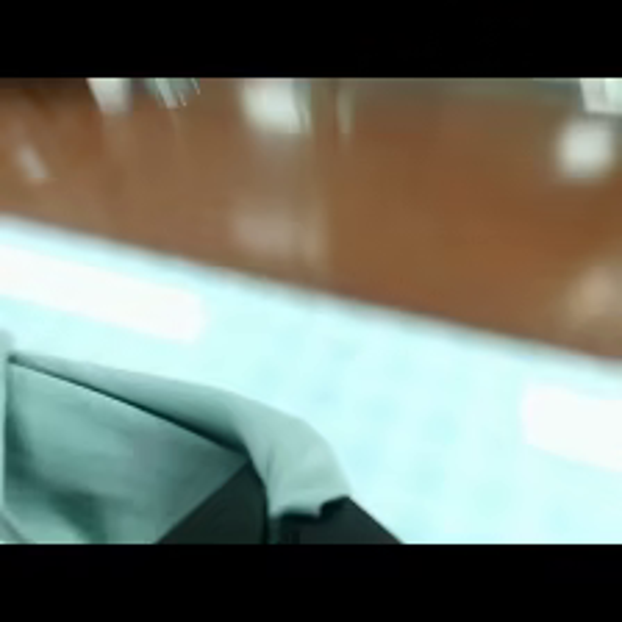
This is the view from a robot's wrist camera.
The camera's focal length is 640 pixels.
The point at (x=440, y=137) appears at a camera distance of 91.3 cm.
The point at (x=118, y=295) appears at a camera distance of 93.9 cm.
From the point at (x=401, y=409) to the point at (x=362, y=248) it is 24.4 cm.
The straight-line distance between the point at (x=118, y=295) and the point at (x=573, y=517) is 66.1 cm.
